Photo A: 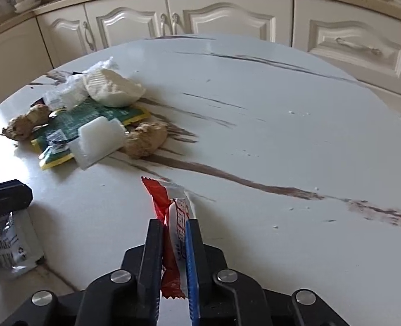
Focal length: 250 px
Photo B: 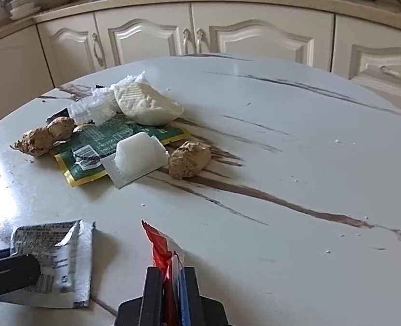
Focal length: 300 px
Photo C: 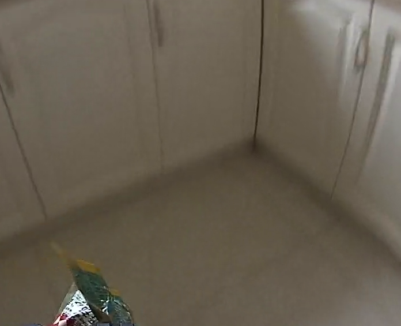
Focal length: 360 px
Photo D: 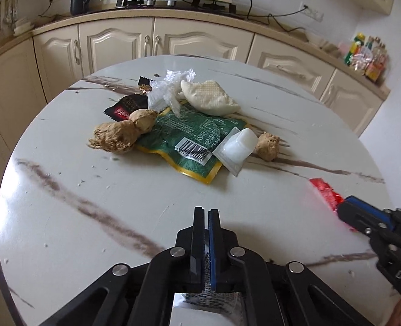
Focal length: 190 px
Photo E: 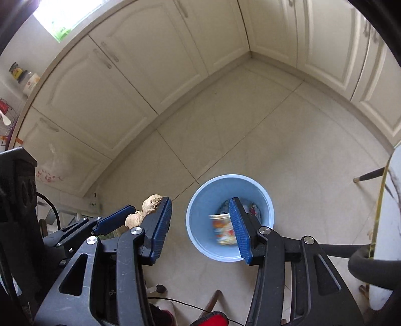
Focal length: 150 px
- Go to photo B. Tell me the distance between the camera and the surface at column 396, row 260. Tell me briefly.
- Approximately 0.157m.
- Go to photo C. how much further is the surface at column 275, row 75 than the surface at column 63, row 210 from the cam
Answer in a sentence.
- I'd say 0.170m.
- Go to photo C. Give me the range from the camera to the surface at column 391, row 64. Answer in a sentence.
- It's roughly 0.852m from the lens.
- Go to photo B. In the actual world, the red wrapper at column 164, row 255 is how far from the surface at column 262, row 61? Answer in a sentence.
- My estimate is 0.400m.
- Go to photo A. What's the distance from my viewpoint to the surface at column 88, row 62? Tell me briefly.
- 0.387m.
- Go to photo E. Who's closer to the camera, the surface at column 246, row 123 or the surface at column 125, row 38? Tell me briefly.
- The surface at column 125, row 38.
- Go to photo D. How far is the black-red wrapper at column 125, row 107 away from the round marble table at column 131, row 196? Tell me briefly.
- Roughly 0.126m.
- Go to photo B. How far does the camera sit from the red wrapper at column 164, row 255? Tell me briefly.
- 0.134m from the camera.
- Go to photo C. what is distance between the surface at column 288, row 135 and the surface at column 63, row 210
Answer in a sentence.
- My estimate is 0.859m.
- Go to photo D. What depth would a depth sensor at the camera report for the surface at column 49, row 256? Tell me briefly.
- Somewhere near 0.096m.
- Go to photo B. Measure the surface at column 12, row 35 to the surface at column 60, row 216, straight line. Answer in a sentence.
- I get 1.311m.
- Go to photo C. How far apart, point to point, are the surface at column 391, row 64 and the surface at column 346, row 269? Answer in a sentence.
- That's roughly 0.627m.
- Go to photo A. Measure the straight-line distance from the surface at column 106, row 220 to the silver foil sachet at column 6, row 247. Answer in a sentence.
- They're about 0.083m apart.
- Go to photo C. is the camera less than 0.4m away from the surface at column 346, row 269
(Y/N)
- N
